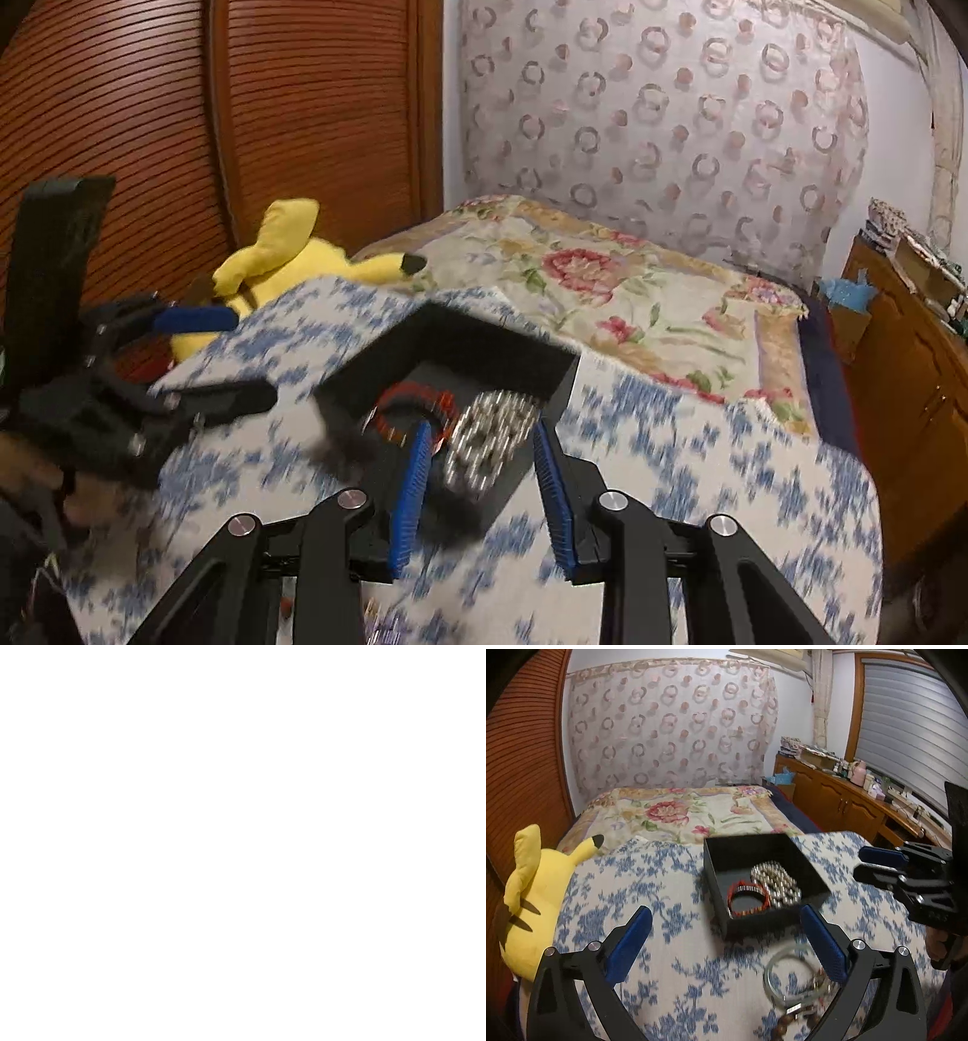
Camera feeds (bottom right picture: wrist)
Straight-line distance, the flowered quilt at (682, 812) to the spot at pixel (742, 929): 0.95 metres.
The z-distance from the camera to the wooden cabinet at (841, 803) is 1.30 metres.
The spot at pixel (600, 722) is at a depth of 1.17 metres.
